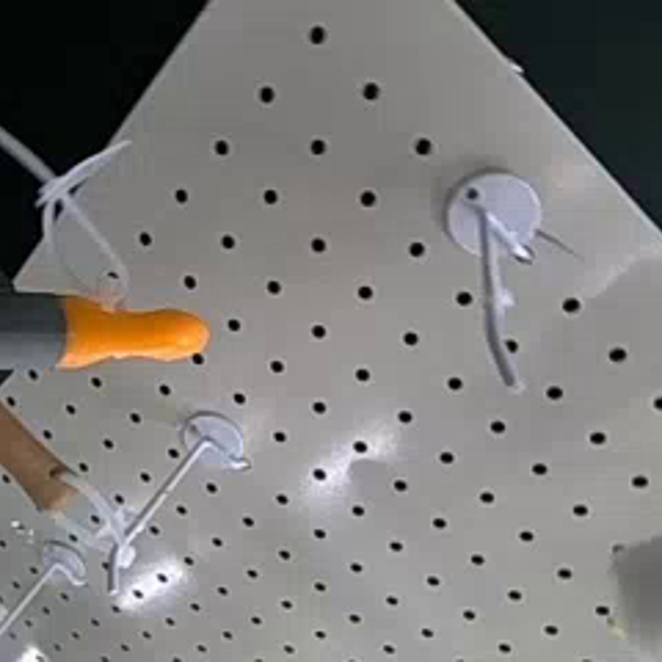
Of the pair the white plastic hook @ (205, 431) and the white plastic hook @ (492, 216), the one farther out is the white plastic hook @ (205, 431).
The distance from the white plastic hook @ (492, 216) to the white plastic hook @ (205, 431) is 6.9in.
